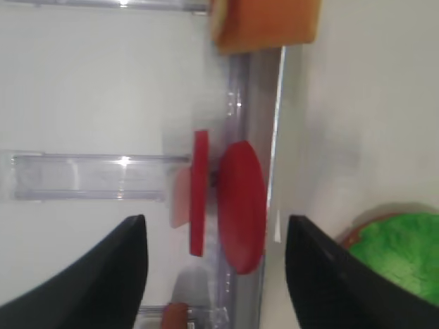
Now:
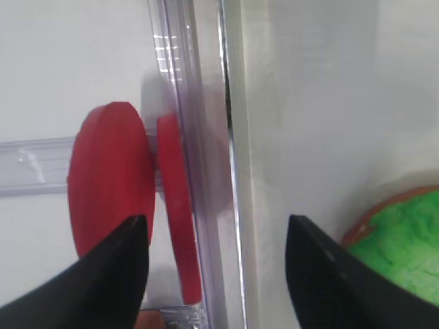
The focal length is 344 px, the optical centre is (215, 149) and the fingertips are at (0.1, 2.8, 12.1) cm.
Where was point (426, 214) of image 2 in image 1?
[396, 230]
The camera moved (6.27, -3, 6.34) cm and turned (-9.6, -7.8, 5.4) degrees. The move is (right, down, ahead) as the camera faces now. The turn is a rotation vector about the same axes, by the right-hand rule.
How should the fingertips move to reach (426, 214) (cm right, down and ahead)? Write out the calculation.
Match in image 1: (396, 230)
Lens distortion: small
Without the rotation = (396, 230) rotated by (9.6, 7.8, -5.4) degrees = (461, 155)
Shift in y = 155 - 214 = -59 px
Pixels from centre = 155 - 149 = 6 px
Depth = (focal length * move down - pixels from centre * move ahead) / shift = (344 * (-3) - 6 * 6.34) / (-59) = (-1032 - 38.04) / (-59) = -1070.04 / (-59) = 18.1 cm
Right of the camera = (x - centre x) * depth / focal length = (426 - 215) * 18.1 / 344 = 11.1 cm
Down from the camera = (y - centre y) * depth / focal length = (214 - 149) * 18.1 / 344 = 3.4 cm
From the fingertips = (right, down, depth) - fingertips = (11.1, 3.4, 18.1) - (0.1, 2.8, 12.1) = (11.0, 0.6, 6.0) cm
Between the fingers? no
